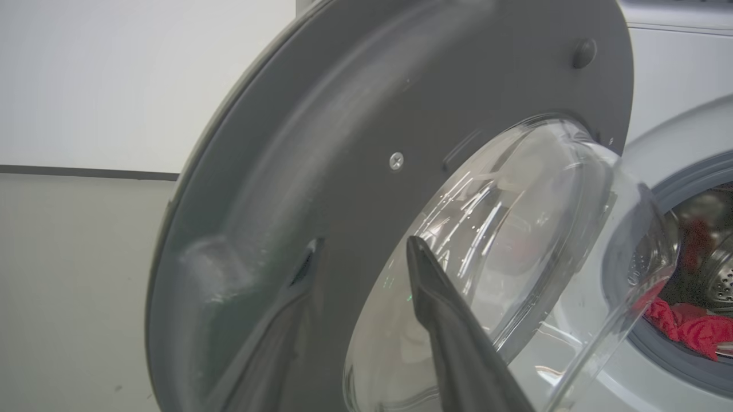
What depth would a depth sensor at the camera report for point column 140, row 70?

It's 0.769 meters away.

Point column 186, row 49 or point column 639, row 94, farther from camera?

That would be point column 186, row 49.

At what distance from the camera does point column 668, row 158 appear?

The camera is 0.316 meters from point column 668, row 158.

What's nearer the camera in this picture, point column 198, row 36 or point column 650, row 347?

Closer: point column 650, row 347

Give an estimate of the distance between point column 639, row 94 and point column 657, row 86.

It's about 0.018 meters.

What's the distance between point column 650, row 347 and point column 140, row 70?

Straight line: 1.281 meters.

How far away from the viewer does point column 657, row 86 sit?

Close to 0.295 meters.

